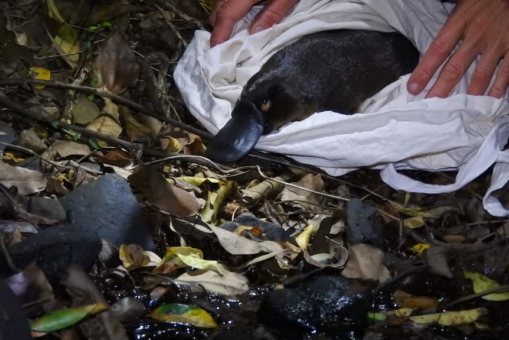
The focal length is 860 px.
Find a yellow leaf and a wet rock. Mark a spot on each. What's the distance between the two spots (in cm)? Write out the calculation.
Yellow leaf: at (451, 317), depth: about 80.1 cm
Wet rock: at (318, 307), depth: about 77.1 cm
Offset in the image plane: about 12.7 cm
Depth offset = 80.1 - 77.1 = 3.0 cm
Straight-line distance = sqrt(offset in the image plane^2 + depth offset^2) = sqrt(12.7^2 + 3.0^2) = 13.0 cm
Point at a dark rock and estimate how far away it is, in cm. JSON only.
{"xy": [109, 211], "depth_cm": 80.5}
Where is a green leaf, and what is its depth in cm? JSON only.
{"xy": [66, 317], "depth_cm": 70.3}
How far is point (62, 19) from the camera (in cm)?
106.6
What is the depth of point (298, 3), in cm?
108.1
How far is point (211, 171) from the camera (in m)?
0.956
